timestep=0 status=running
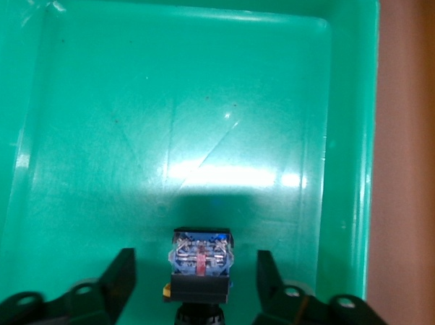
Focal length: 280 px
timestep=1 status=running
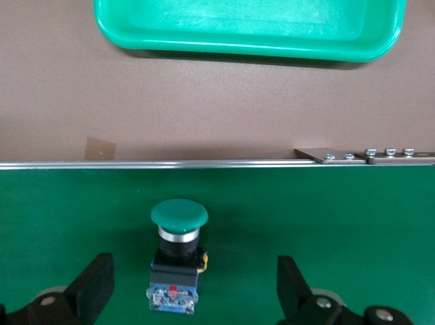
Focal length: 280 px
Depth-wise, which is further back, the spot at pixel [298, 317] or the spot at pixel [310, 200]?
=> The spot at pixel [310, 200]
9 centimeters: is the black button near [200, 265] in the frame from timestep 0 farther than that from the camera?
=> Yes
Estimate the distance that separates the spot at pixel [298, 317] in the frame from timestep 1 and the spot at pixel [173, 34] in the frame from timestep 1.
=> 22.5 centimeters
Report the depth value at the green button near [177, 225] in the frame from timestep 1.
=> 18.5 centimeters
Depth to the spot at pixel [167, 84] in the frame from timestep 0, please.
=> 19.8 centimeters
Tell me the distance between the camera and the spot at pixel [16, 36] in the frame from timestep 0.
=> 18.9 centimeters
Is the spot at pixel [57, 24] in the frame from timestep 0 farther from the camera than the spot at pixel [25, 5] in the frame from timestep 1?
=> No
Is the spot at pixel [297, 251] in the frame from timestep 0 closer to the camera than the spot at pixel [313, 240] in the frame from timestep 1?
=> Yes
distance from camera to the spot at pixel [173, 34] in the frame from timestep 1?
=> 23.7 centimeters
